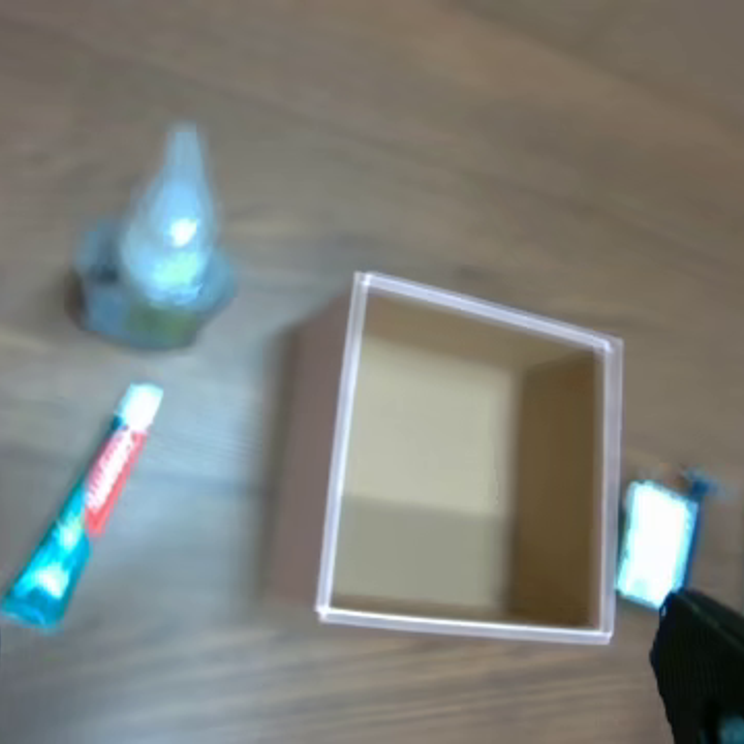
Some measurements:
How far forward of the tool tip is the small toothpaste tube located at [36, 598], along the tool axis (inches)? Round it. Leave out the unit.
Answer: 8
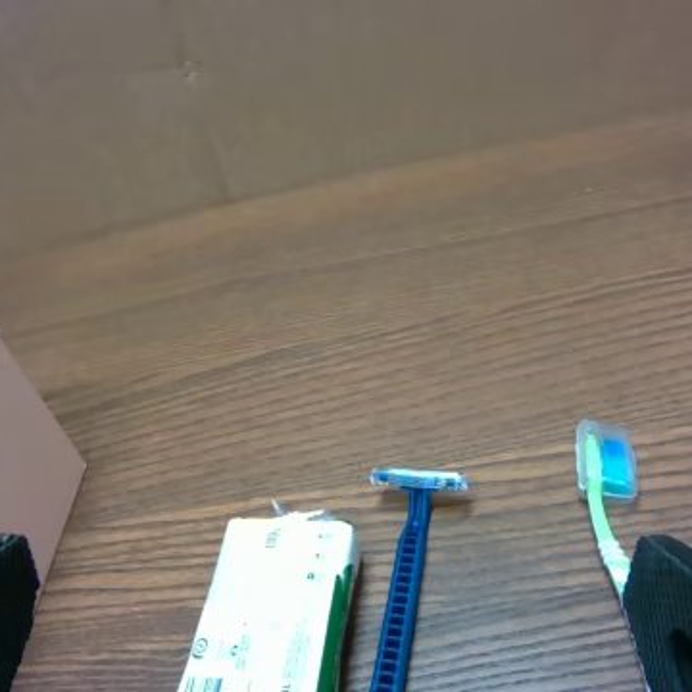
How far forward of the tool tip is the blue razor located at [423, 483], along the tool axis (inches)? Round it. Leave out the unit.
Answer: 6
